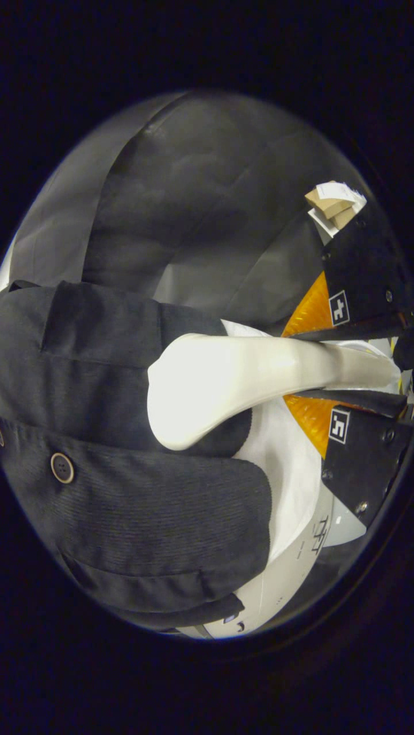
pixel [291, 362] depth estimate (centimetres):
10.7
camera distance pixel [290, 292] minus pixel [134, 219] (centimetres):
38.6
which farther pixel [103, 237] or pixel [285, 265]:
pixel [285, 265]
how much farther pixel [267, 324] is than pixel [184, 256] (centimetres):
38.7
